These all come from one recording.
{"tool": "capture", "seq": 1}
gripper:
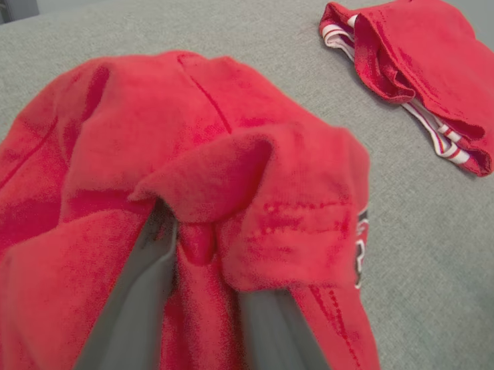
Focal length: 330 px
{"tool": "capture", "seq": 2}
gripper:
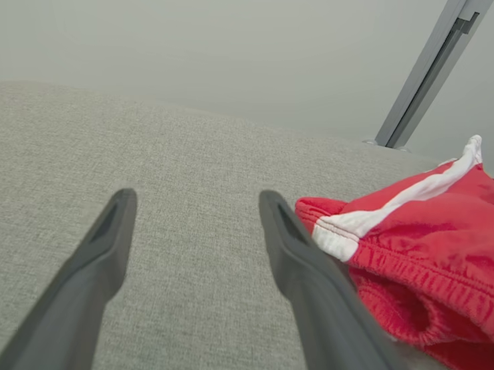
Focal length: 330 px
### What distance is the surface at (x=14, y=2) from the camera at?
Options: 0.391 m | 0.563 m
0.563 m

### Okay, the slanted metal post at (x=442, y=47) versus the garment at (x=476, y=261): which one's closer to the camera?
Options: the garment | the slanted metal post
the garment

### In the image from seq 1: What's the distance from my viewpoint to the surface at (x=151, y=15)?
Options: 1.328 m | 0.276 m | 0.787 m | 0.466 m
0.276 m

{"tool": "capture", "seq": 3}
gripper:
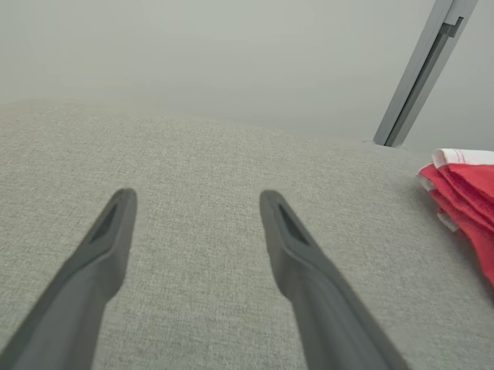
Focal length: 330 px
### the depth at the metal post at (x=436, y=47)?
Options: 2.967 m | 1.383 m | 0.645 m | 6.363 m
0.645 m

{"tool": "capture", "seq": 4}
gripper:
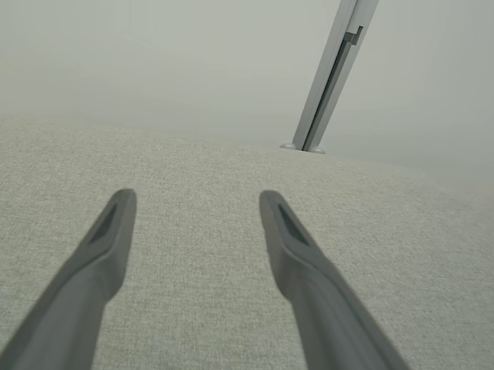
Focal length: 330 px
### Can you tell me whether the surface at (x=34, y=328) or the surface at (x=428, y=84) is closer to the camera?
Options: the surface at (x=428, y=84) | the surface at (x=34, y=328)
the surface at (x=34, y=328)

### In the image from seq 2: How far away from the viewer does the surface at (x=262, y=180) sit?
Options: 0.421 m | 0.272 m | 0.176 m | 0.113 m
0.272 m

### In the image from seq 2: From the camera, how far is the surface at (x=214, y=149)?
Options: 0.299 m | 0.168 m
0.299 m

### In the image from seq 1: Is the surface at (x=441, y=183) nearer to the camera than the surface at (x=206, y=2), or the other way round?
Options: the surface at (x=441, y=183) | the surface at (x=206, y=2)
the surface at (x=441, y=183)

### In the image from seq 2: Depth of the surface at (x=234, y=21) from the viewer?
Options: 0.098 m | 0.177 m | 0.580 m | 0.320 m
0.580 m

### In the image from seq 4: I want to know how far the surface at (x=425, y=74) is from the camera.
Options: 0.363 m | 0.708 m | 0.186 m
0.708 m

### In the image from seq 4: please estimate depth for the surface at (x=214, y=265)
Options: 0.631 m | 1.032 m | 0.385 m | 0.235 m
0.235 m

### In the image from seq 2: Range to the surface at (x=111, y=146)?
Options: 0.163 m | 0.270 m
0.270 m

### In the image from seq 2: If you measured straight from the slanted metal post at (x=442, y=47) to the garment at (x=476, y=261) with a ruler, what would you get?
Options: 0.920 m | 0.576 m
0.576 m

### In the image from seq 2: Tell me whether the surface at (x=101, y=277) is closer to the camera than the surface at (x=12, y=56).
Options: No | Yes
Yes

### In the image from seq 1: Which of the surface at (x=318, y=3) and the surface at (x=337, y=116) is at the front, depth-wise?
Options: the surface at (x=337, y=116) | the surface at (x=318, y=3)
the surface at (x=337, y=116)

